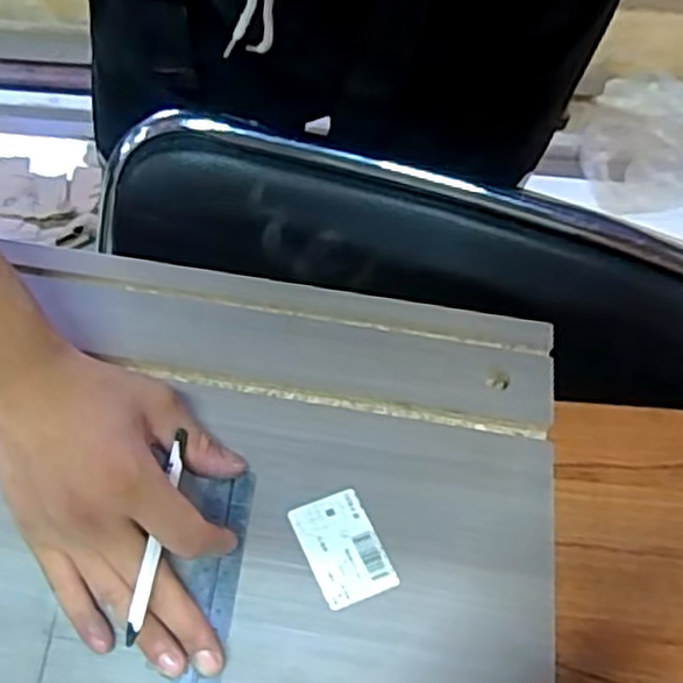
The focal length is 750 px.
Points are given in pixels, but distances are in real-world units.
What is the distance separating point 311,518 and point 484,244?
8.11 inches

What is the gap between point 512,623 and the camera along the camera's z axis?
1.259ft

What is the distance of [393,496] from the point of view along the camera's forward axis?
16.34 inches

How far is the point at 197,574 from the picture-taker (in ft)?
1.205

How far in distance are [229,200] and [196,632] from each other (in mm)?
281

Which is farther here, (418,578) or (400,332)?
(400,332)

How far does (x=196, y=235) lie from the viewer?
0.518 m

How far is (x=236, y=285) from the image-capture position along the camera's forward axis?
0.470 meters

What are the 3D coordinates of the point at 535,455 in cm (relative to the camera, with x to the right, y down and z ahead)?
(10.5, 6.8, 44.1)

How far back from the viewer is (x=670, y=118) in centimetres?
164.4

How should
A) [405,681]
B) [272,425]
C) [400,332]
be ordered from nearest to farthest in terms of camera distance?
[405,681]
[272,425]
[400,332]

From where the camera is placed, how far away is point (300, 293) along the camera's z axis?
47.1 centimetres

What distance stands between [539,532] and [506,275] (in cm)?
16.7

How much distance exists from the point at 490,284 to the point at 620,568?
0.609 ft

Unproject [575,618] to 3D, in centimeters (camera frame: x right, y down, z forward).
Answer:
(12.5, 15.3, 41.4)

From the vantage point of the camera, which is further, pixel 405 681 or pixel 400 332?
pixel 400 332

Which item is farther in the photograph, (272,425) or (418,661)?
(272,425)

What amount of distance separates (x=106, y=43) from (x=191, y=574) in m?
0.389

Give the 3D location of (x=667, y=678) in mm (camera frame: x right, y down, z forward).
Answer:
(171, 182, 408)

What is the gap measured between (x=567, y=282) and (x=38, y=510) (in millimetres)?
346

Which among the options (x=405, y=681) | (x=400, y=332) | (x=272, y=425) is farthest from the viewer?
(x=400, y=332)

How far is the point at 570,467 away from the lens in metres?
0.468

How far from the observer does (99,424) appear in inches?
13.32
